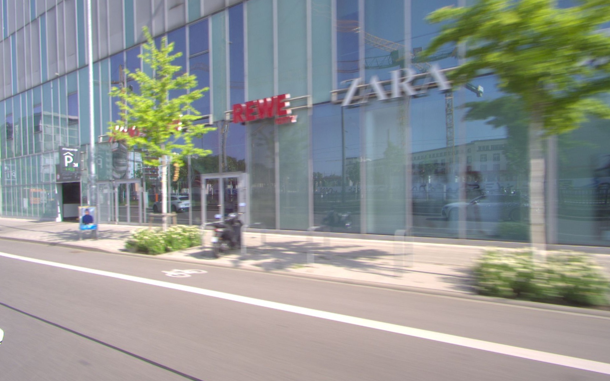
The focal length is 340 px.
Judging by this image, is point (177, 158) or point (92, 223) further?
point (92, 223)

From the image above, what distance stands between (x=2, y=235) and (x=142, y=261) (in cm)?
1161

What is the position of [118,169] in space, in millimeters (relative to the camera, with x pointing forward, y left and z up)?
(19243, 10723, 1159)

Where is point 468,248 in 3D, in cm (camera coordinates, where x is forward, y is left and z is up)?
(920, -446, -153)

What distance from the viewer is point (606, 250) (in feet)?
26.3

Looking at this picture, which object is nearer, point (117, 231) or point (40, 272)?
point (40, 272)

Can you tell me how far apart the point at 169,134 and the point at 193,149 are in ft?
3.06

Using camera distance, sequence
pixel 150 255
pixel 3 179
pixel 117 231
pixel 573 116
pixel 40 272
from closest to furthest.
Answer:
pixel 573 116 < pixel 40 272 < pixel 150 255 < pixel 117 231 < pixel 3 179

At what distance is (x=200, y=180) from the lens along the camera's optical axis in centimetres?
1520

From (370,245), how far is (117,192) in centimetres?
1524

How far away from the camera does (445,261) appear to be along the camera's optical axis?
25.4 ft

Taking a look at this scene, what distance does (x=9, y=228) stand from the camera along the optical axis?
1876 centimetres

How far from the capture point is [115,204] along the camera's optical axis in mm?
18849

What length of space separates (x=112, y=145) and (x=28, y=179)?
37.7ft

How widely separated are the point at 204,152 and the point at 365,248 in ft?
20.3

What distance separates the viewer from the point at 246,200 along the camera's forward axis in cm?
1384

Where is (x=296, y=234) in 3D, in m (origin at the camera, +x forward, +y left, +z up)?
(12.52, 0.30, -1.56)

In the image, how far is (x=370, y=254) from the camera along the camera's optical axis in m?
8.82

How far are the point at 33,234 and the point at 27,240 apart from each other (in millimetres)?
1577

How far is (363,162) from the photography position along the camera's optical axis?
11293 mm

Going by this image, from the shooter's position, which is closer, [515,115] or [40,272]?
[40,272]

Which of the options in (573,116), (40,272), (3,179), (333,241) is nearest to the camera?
(573,116)

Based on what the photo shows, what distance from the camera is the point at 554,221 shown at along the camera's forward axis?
337 inches
